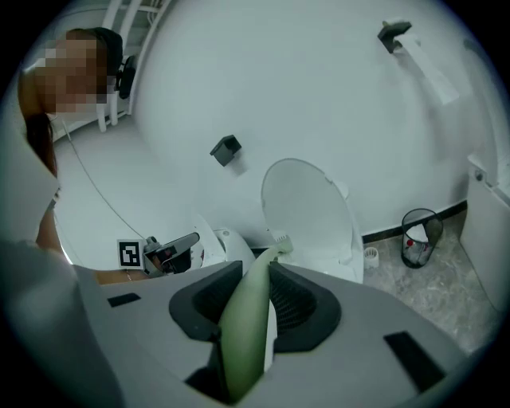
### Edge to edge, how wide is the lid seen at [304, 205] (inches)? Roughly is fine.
14 in

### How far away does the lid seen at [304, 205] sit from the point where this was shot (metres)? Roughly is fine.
0.45 m

